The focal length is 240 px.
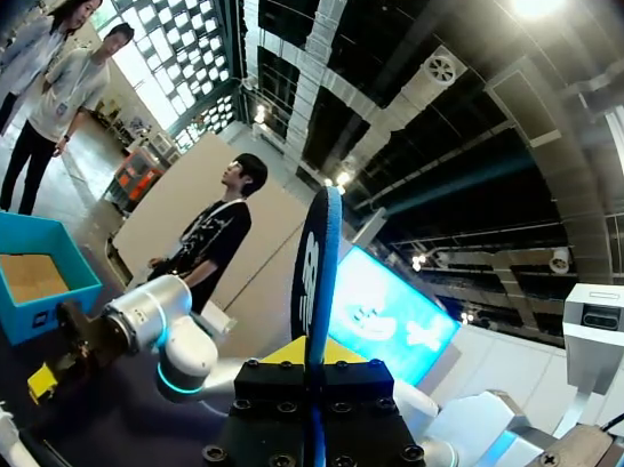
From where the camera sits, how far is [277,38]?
148.80 inches

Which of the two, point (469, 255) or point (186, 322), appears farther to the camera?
point (469, 255)

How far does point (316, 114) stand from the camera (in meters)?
5.39

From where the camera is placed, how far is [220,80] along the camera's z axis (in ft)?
20.13

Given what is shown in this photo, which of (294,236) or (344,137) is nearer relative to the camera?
(294,236)

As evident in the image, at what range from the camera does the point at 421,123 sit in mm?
3658

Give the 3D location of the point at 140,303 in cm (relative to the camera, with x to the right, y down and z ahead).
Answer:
(-28.4, 11.1, 31.2)

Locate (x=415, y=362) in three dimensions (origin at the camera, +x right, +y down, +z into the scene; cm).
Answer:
(71.7, 89.1, 139.4)

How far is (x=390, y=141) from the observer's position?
14.738 feet

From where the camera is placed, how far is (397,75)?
10.426 ft

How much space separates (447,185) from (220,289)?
13.812 ft

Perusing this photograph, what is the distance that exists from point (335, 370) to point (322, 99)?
18.452ft

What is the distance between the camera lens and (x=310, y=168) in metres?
7.15

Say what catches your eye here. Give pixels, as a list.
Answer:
- insole (317, 273)

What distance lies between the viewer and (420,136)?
12.763 ft

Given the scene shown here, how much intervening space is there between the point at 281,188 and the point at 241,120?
21.599 feet

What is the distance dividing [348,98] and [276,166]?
392.2 cm

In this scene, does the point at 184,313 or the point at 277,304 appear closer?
the point at 184,313
